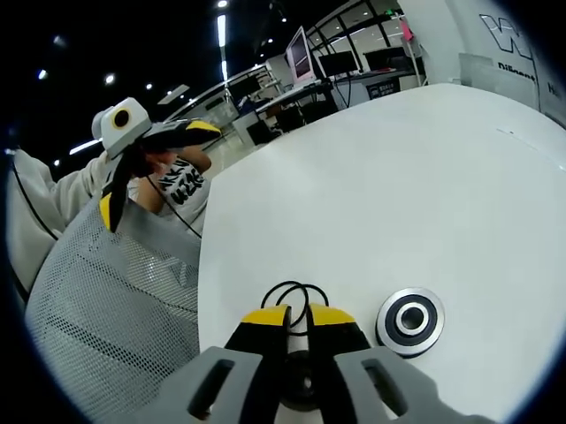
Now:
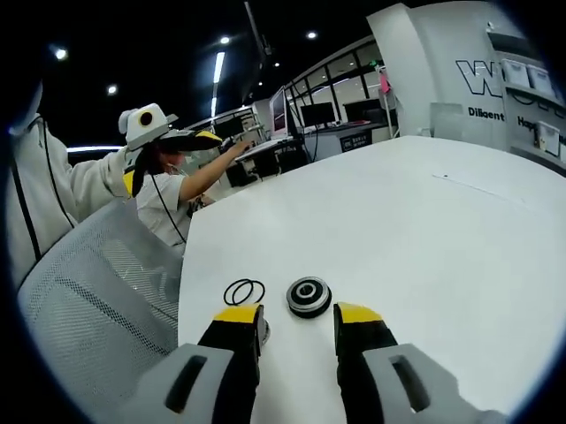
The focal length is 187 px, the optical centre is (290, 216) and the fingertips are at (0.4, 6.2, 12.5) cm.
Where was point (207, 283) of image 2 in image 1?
[229, 275]
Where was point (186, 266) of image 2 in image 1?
[203, 250]
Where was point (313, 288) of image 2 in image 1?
[423, 314]
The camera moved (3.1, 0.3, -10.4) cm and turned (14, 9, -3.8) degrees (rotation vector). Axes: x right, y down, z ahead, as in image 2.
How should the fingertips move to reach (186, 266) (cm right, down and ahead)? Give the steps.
Match in image 1: (203, 250)
Lens distortion: too large to triangulate
Depth by eye ≈ 29.9 cm
Right of the camera ≈ -19.3 cm
Down from the camera ≈ 9.2 cm
From the fingertips = (right, down, depth) − fingertips = (-19.3, 9.2, 29.9) − (0.4, 6.2, 12.5) = (-19.7, 3.0, 17.4) cm
If I closed now, would that point be between the fingertips? no
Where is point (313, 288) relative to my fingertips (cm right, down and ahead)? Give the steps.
Match in image 1: (423, 314)
Lens distortion: too large to triangulate
Depth by eye ≈ 16.7 cm
Right of the camera ≈ 2.1 cm
Down from the camera ≈ 6.8 cm
From the fingertips = (right, down, depth) − fingertips = (2.1, 6.8, 16.7) − (0.4, 6.2, 12.5) = (1.7, 0.6, 4.2) cm
If I closed now, would that point be between the fingertips? no
